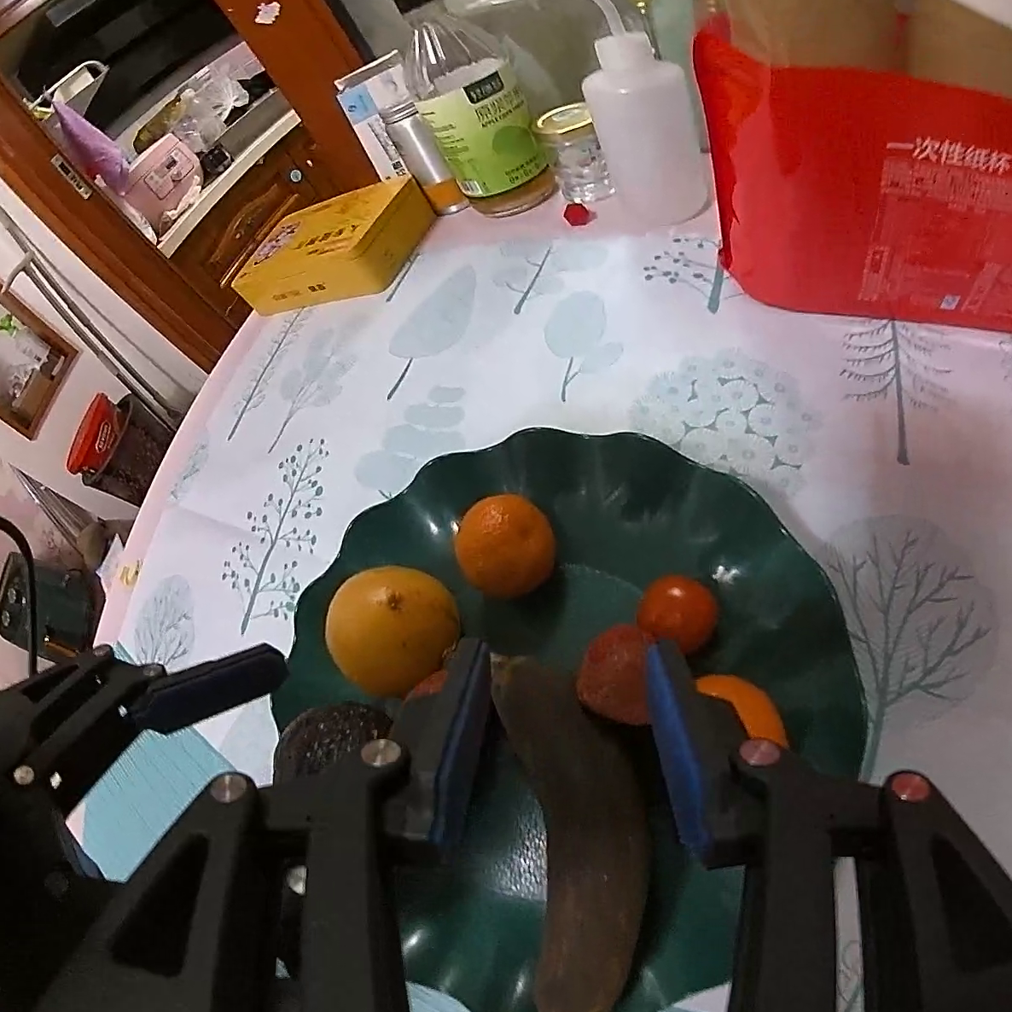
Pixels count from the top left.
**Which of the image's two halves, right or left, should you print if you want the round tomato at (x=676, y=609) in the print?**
right

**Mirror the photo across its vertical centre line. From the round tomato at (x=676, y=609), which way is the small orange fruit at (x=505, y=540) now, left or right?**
right

